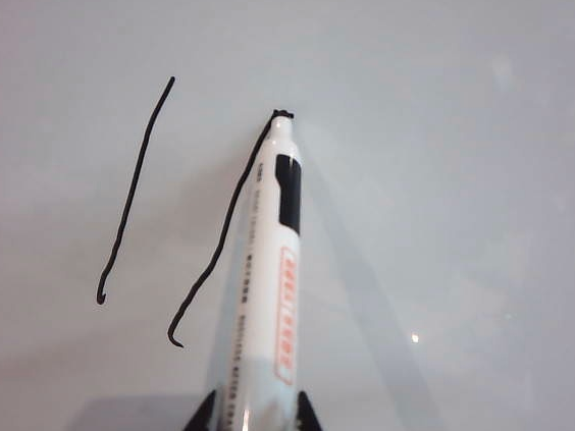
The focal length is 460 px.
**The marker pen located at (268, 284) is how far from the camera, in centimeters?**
Maybe 10.9 cm.

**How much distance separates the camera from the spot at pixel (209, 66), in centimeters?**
16.8 cm or so.

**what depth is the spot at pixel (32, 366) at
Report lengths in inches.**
Roughly 9.3 in from the viewpoint.

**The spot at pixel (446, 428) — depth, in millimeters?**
The depth is 174 mm.

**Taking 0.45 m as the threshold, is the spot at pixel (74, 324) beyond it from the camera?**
No.

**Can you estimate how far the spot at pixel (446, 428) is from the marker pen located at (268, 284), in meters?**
Somewhere around 0.112 m.

